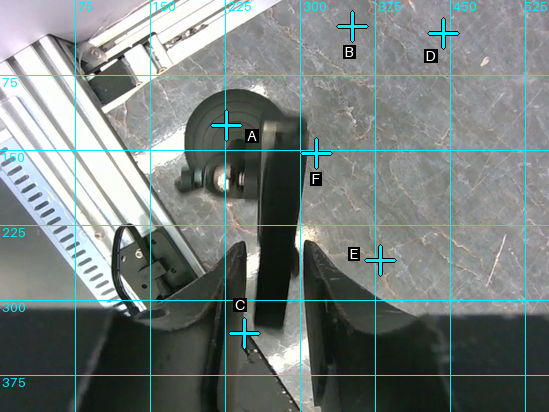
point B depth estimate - 33 centimeters
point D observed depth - 34 centimeters
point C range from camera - 42 centimeters
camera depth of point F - 37 centimeters
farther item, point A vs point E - point E
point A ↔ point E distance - 24 centimeters
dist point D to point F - 17 centimeters
